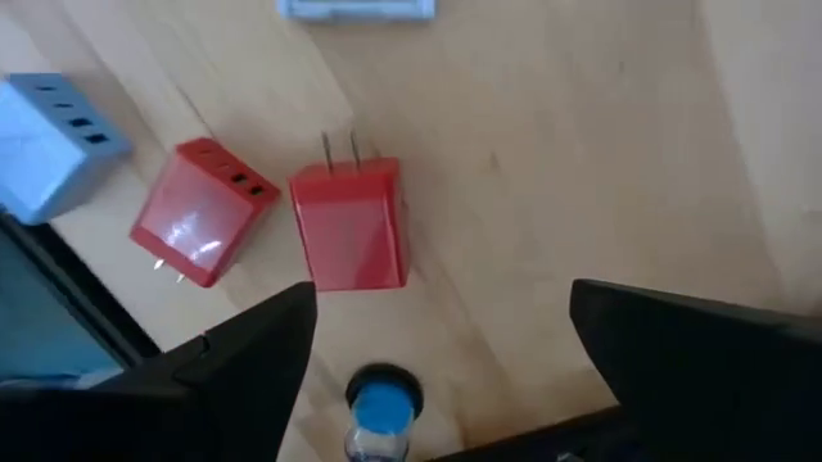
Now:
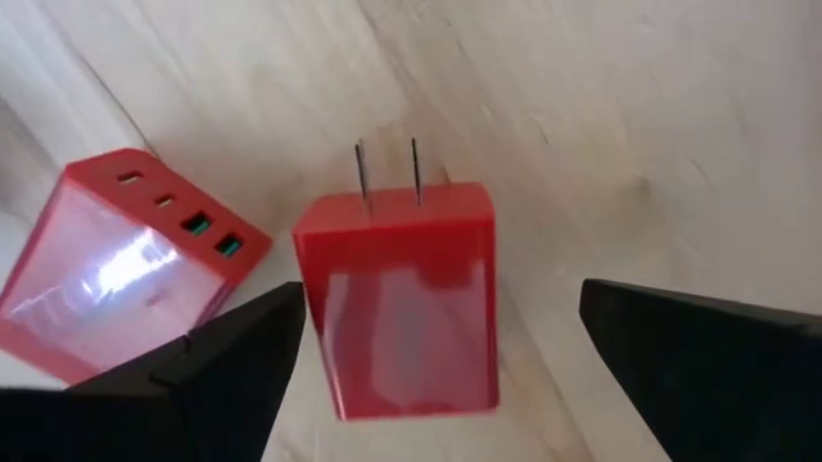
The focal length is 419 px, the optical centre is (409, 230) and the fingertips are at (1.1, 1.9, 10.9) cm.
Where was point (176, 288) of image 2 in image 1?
[230, 213]
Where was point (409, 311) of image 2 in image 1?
[351, 226]
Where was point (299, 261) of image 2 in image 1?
[293, 198]
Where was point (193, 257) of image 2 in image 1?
[238, 196]
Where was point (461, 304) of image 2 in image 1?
[378, 222]
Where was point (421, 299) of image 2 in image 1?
[357, 220]
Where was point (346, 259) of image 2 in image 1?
[315, 196]
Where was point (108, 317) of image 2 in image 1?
[195, 230]
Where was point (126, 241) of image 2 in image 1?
[205, 188]
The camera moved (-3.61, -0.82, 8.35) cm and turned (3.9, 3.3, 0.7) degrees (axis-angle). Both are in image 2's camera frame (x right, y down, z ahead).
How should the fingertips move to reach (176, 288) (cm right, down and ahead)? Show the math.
Same point in image 1: (230, 213)
Lens distortion: small
Without the rotation = (230, 213) rotated by (-3.9, -3.3, -0.7) degrees = (201, 244)
Shift in y = 244 − 288 = -44 px
Pixels from centre = 244 − 230 = 14 px
Depth = (focal length × move down − pixels from centre × move ahead) / shift = (419 × (-0.82) − 14 × 8.35) / (-44) = (-343.58 − 116.9) / (-44) = -460.48 / (-44) = 10.5 cm
Right of the camera = (x − centre x) × depth / focal length = (176 − 409) × 10.5 / 419 = -5.8 cm
Down from the camera = (y − centre y) × depth / focal length = (288 − 230) × 10.5 / 419 = 1.5 cm
From the fingertips = (right, down, depth) − fingertips = (-5.8, 1.5, 10.5) − (1.1, 1.9, 10.9) = (-6.9, -0.4, -0.4) cm
Would the fingertips close on that exact spot? no
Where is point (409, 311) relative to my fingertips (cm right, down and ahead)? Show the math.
Same point in image 1: (351, 226)
Lens distortion: small
Without the rotation = (351, 226) rotated by (-3.9, -3.3, -0.7) degrees = (326, 256)
Shift in x = 326 − 409 = -83 px
Pixels from centre = 326 − 409 = -83 px
Depth = (focal length × move right − pixels from centre × move ahead) / shift = (419 × (-3.61) − (-83) × 8.35) / (-83) = (-1512.59 − (-693.05)) / (-83) = -819.54 / (-83) = 9.9 cm
Right of the camera = (x − centre x) × depth / focal length = (409 − 409) × 9.9 / 419 = 0.0 cm
Down from the camera = (y − centre y) × depth / focal length = (311 − 230) × 9.9 / 419 = 1.9 cm
From the fingertips = (right, down, depth) − fingertips = (0.0, 1.9, 9.9) − (1.1, 1.9, 10.9) = (-1.1, 0.0, -1.0) cm
Would the fingertips close on that exact spot? yes
